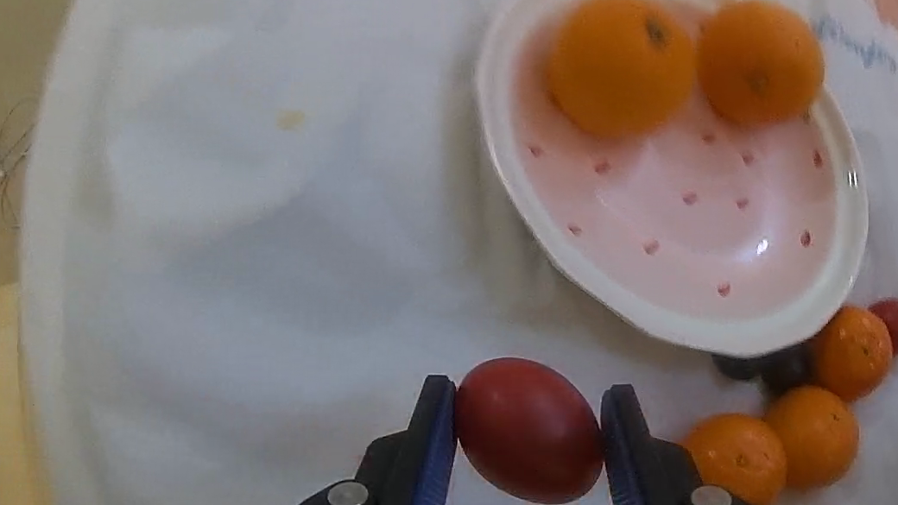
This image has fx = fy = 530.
Quick one: depth of the pink dish?
22.4 centimeters
Planning a pinch grasp: is the dark red oval fruit narrower than the 6.7 centimeters finger gap? Return a boolean.
true
